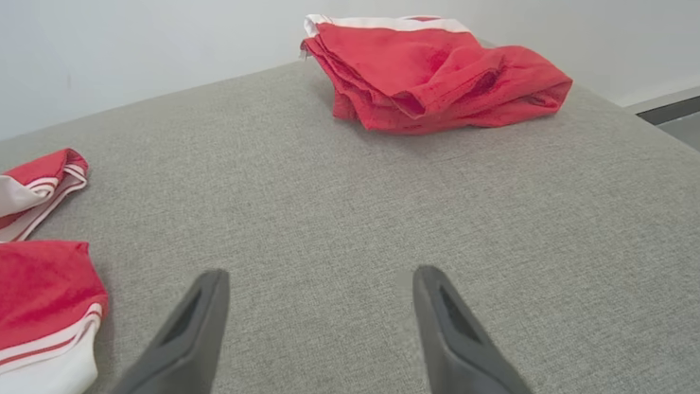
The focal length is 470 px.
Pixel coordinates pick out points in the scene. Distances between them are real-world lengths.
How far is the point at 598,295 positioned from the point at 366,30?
267mm

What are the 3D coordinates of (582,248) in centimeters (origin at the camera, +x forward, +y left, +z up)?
(23.9, -12.1, -2.7)

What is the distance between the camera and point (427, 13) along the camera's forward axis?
70.0 centimetres

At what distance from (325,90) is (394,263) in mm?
227

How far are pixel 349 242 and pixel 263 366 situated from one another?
8.5cm

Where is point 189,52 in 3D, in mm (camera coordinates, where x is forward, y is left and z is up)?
(632, 212, 189)

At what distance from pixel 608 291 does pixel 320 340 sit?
14.0 centimetres

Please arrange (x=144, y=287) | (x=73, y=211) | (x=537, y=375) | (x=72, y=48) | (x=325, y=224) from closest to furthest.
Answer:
(x=537, y=375) → (x=144, y=287) → (x=325, y=224) → (x=73, y=211) → (x=72, y=48)

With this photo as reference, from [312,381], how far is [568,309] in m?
0.123

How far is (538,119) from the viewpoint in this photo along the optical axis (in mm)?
345

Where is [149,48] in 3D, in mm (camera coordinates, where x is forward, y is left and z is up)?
(615, 258, 189)

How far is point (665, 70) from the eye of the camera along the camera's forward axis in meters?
0.875

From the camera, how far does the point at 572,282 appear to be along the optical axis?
0.729ft

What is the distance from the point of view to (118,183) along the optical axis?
0.320 metres

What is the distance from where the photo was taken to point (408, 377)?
7.45 inches

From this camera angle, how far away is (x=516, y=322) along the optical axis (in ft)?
0.679

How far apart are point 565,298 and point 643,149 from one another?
15.4cm

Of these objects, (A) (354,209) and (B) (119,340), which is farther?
(A) (354,209)

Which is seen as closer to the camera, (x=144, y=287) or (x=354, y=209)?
(x=144, y=287)

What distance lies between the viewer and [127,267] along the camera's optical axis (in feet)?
0.821

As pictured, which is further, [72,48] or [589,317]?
[72,48]

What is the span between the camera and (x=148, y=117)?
0.420 m

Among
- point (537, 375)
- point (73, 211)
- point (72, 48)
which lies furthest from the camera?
point (72, 48)
